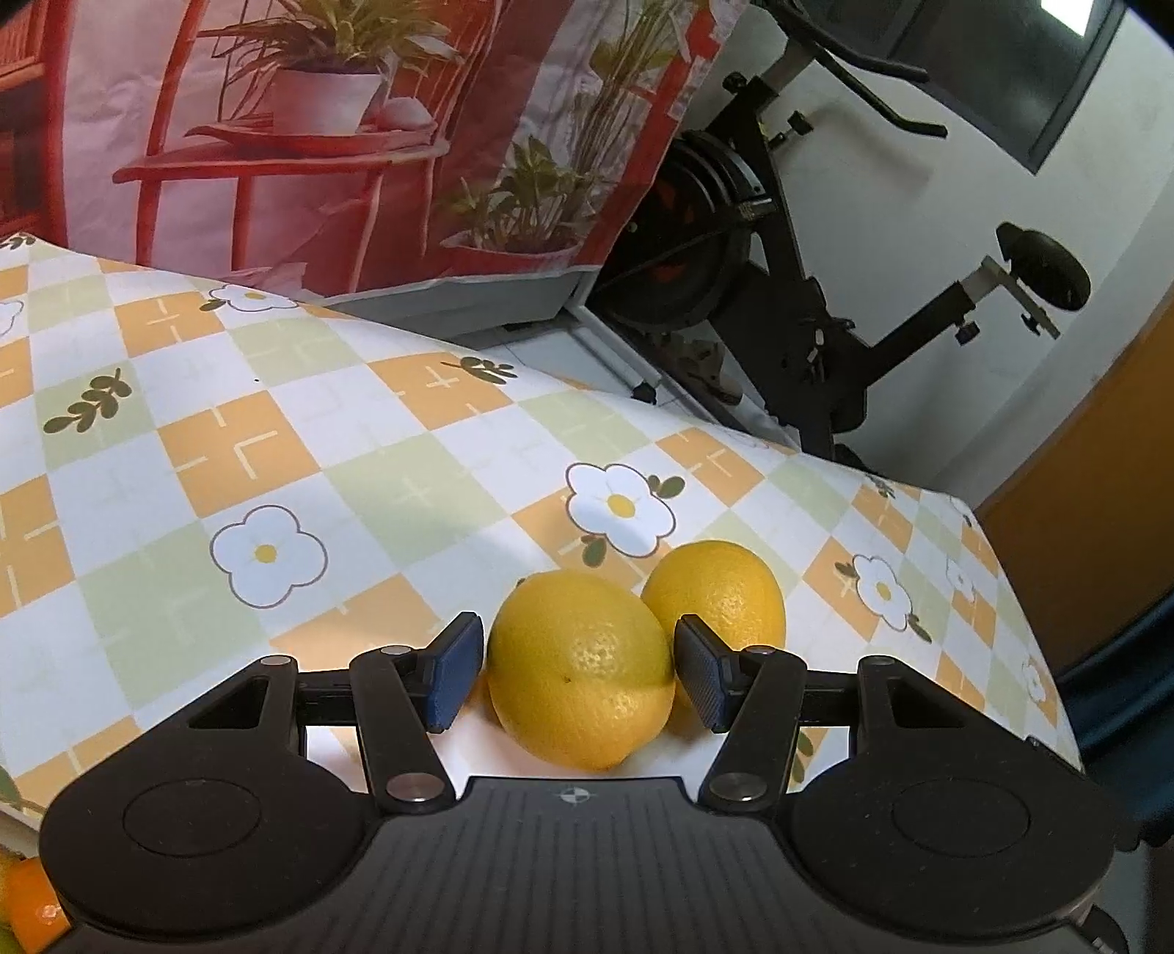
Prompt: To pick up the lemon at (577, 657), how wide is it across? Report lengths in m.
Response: 0.052

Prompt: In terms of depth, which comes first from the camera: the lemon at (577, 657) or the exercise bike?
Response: lemon

